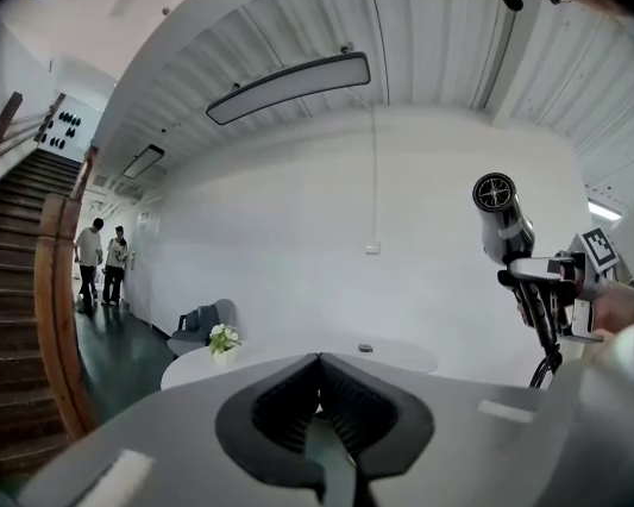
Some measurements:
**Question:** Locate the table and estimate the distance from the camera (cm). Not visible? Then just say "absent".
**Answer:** (401, 352), 81 centimeters

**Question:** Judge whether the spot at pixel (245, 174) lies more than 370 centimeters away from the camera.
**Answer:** No.

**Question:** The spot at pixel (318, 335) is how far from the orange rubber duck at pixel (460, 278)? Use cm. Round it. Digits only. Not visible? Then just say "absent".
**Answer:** absent

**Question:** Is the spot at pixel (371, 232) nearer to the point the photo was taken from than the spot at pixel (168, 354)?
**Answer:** Yes.

